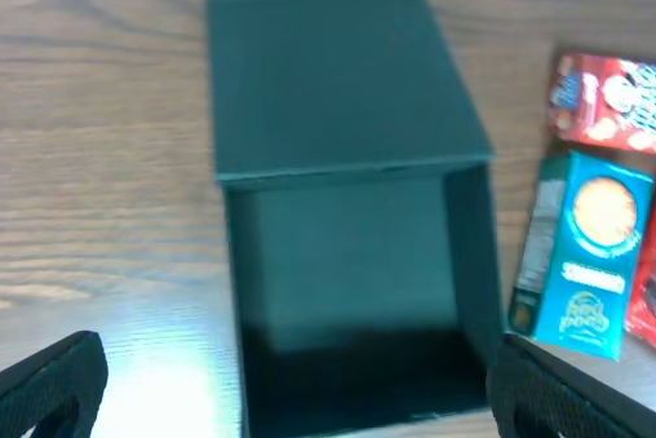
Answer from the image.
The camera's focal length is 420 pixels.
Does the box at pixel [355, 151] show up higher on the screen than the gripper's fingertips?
Yes.
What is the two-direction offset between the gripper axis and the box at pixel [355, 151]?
To center the box at pixel [355, 151] on the tool axis, the gripper moves 1.7 inches to the right and 0.9 inches down.
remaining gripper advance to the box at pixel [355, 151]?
The box at pixel [355, 151] is 8.4 inches ahead.
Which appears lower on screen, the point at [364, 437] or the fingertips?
In the photo, the point at [364, 437] appears lower than the fingertips.
